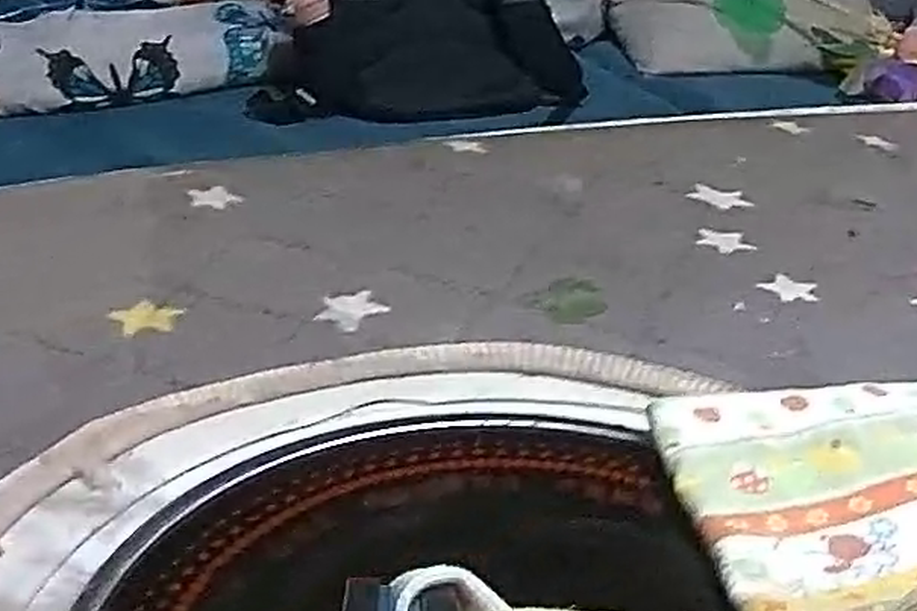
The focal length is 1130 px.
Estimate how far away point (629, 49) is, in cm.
188.2
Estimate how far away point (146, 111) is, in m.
1.50
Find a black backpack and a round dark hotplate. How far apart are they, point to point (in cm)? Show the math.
Black backpack: pixel (438, 28), depth: about 148.4 cm
Round dark hotplate: pixel (564, 513), depth: about 32.0 cm
Offset across the image: about 46.0 cm
Depth offset = 148.4 - 32.0 = 116.4 cm
Distance = sqrt(offset across the image^2 + depth offset^2) = sqrt(46.0^2 + 116.4^2) = 125.2 cm
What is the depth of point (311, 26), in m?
1.49
